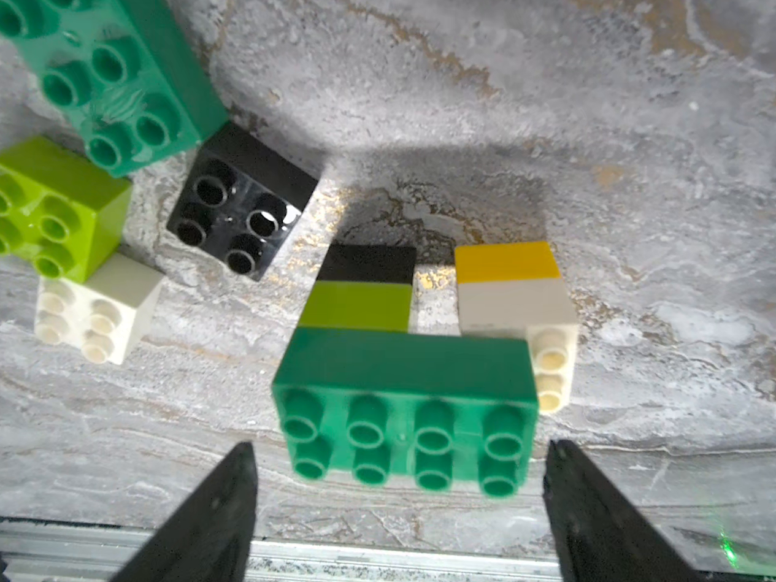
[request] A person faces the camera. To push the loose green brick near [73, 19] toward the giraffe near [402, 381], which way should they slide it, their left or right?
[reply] left
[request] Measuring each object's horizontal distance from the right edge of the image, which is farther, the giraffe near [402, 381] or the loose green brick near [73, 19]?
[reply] the loose green brick
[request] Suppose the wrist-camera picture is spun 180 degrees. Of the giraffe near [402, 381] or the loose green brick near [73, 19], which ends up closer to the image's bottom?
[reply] the loose green brick
